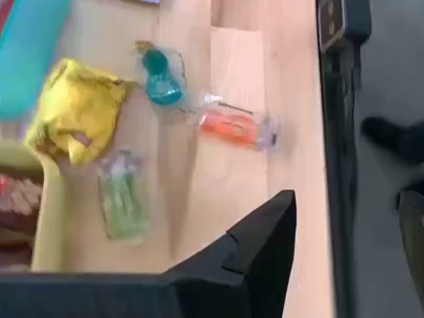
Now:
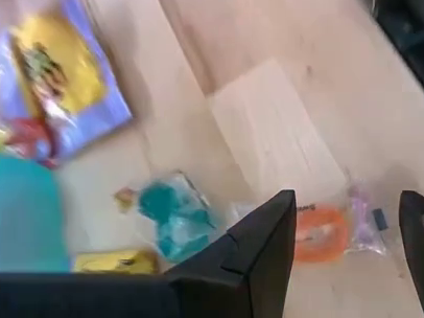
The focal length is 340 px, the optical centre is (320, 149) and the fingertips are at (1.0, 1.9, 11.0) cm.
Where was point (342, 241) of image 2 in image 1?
[251, 138]
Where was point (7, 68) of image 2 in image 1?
out of view
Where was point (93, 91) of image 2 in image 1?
out of view
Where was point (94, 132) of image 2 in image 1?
out of view
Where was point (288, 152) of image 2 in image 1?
[243, 83]
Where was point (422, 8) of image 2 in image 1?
[342, 65]
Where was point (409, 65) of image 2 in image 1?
[321, 88]
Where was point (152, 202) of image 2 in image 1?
[150, 60]
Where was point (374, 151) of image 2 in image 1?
[285, 110]
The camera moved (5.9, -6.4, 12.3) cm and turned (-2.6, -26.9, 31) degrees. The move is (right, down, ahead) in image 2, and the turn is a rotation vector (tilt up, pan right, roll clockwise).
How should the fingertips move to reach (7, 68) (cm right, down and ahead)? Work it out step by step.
Same point in image 1: out of view, so can't triangulate
Estimated depth: about 19.3 cm
Right of the camera: about -18.0 cm
Down from the camera: about -4.6 cm
From the fingertips = (right, down, depth) - fingertips = (-18.0, -4.6, 19.3) - (1.0, 1.9, 11.0) = (-19.0, -6.5, 8.3) cm
Between the fingers? no
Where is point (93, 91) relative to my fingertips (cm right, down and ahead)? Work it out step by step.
Same point in image 1: out of view, so can't triangulate
Estimated depth: about 18.6 cm
Right of the camera: about -12.6 cm
Down from the camera: about -3.2 cm
From the fingertips = (right, down, depth) - fingertips = (-12.6, -3.2, 18.6) - (1.0, 1.9, 11.0) = (-13.6, -5.1, 7.6) cm
Between the fingers? no
